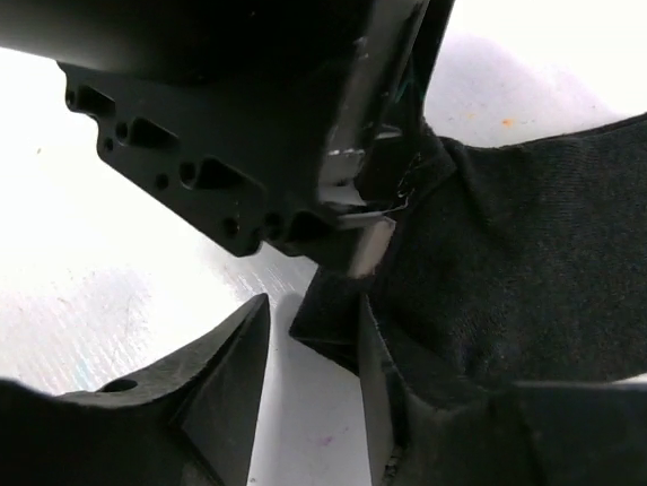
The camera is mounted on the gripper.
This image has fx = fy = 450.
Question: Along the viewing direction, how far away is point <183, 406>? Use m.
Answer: 0.067

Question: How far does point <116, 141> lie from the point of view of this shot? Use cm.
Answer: 9.1

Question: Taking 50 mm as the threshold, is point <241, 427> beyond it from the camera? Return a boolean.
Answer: True

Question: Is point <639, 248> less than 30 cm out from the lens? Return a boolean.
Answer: True

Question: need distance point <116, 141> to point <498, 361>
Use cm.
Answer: 13.4

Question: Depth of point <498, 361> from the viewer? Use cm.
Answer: 15.1

